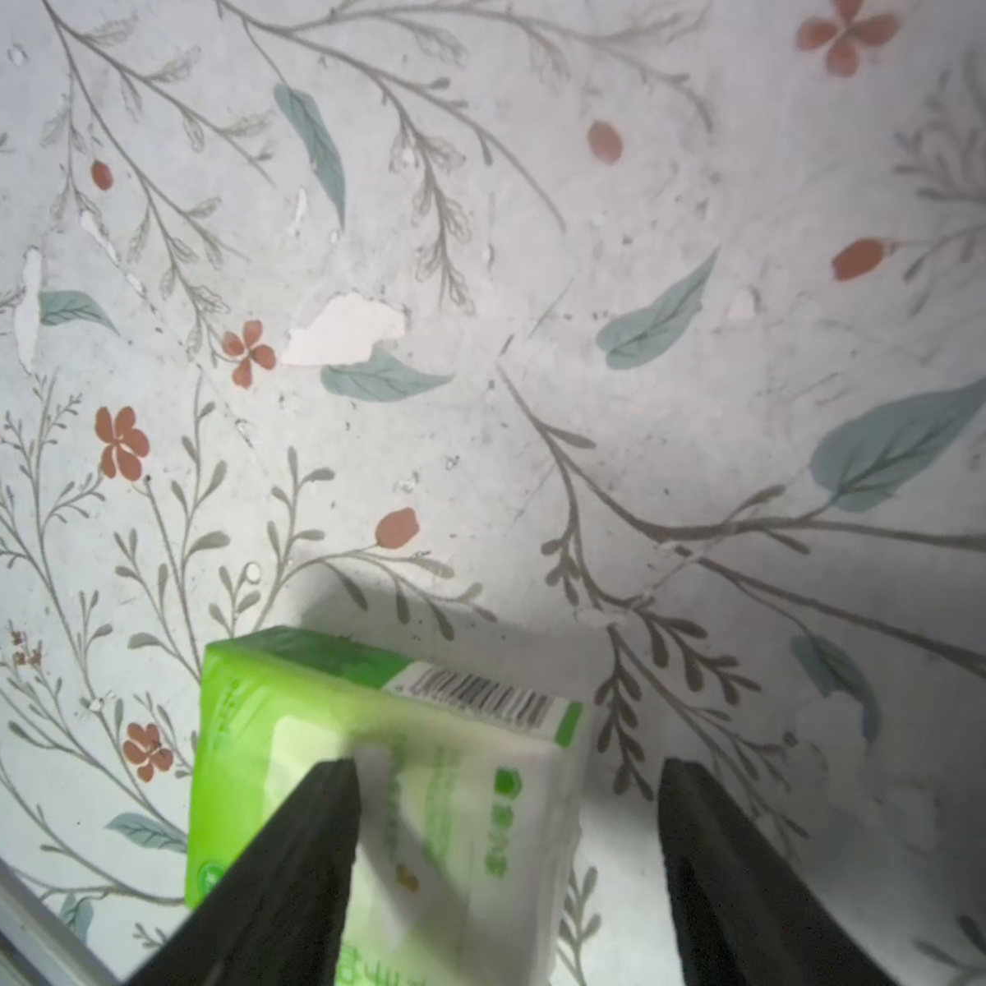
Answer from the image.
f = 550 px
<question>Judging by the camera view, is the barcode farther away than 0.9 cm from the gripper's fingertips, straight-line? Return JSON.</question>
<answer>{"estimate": true}</answer>
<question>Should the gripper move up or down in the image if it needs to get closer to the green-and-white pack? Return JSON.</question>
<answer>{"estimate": "up"}</answer>
